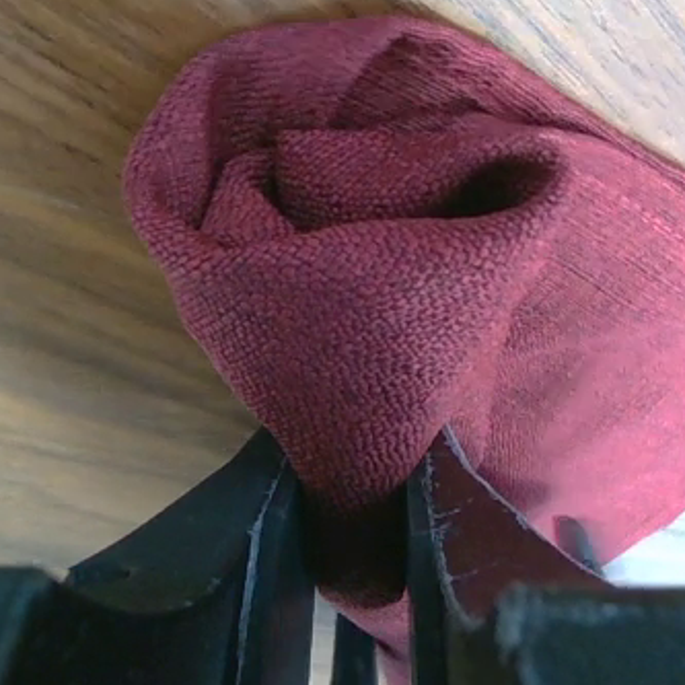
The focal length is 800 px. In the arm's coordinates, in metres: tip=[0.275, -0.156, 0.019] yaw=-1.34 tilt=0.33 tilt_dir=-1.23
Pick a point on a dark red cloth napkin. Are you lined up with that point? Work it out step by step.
Dark red cloth napkin: pixel (402, 241)
Where the gripper would land: (350, 377)
Error right in the image ≈ 0.002 m
Error up in the image ≈ 0.054 m
Image right, in the arm's axes = (cos(yaw), sin(yaw)) = (cos(-1.34), sin(-1.34)) = (0.229, -0.973)
Image up, in the arm's axes = (-sin(yaw), cos(yaw)) = (0.973, 0.229)
Move = error right · image right + error up · image up = 0.002 · (0.229, -0.973) + 0.054 · (0.973, 0.229) = (0.053, 0.010) m
Target = tip + move = (0.275, -0.156) + (0.053, 0.010) = (0.328, -0.146) m
Distance to move = √(0.053² + 0.010²) = 0.054 m
Lined up (within 0.02 m)? 0.054 ≥ 0.02, so no
